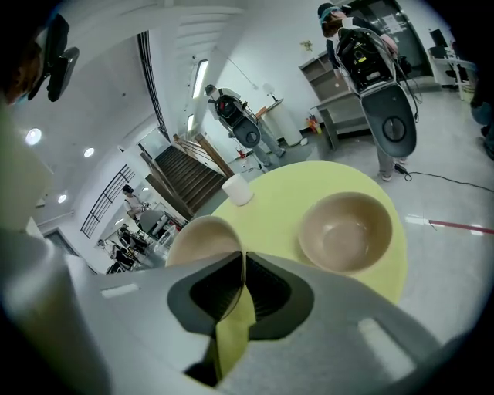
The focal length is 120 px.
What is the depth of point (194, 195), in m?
2.839
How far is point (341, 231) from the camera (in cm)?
14.3
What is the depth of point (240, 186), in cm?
39.4
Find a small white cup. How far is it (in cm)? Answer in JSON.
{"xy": [237, 189], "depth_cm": 39.3}
